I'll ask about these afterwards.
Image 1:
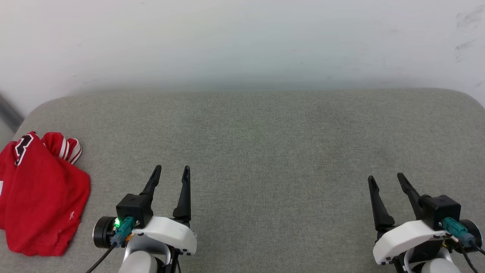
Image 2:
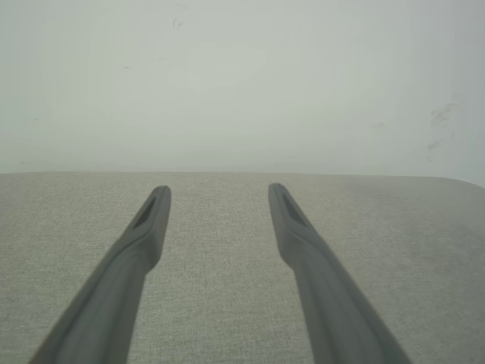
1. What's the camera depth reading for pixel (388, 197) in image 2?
roughly 17.3 inches
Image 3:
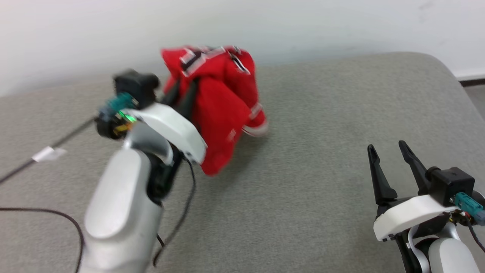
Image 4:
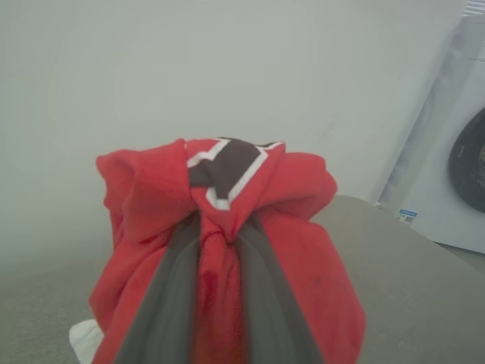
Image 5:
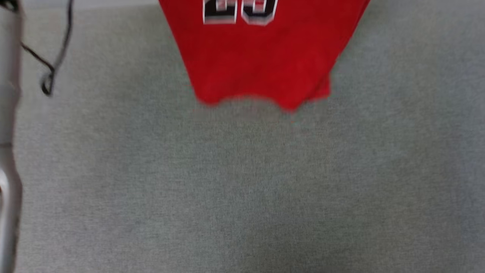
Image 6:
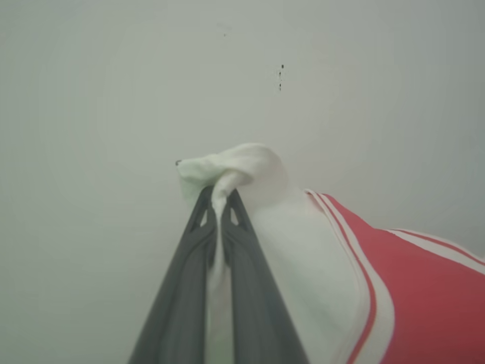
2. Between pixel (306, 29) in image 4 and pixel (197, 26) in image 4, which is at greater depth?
pixel (306, 29) in image 4
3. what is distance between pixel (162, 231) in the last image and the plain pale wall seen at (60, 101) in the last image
roughly 9.9 inches
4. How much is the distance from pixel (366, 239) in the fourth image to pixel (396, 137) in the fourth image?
roughly 22.9 inches
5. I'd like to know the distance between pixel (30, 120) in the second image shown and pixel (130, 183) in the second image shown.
roughly 13.5 inches
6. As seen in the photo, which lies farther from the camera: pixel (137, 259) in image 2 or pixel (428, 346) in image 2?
pixel (428, 346) in image 2
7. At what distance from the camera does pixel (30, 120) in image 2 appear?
roughly 20.2 inches
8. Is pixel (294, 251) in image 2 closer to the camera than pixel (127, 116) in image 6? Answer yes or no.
yes
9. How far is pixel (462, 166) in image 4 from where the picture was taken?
roughly 32.6 inches
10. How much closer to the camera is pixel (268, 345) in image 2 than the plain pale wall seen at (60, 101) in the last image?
5.8 inches
